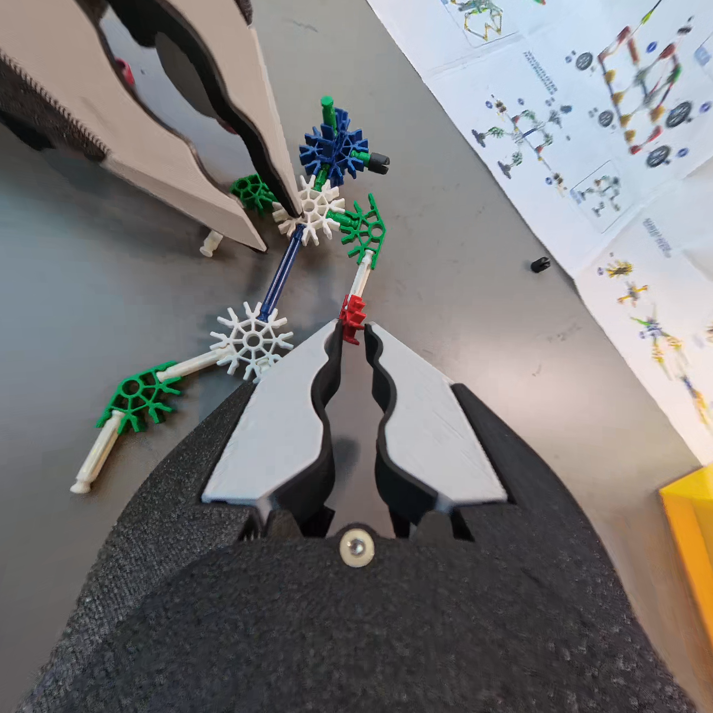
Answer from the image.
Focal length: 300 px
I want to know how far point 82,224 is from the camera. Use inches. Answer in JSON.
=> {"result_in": 5.5}
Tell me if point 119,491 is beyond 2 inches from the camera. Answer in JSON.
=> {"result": true}
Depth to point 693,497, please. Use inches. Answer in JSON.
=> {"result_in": 7.1}
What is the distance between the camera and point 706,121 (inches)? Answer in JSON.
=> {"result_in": 9.7}
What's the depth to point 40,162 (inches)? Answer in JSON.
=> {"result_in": 5.4}
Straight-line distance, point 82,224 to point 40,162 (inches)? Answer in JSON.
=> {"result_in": 1.3}
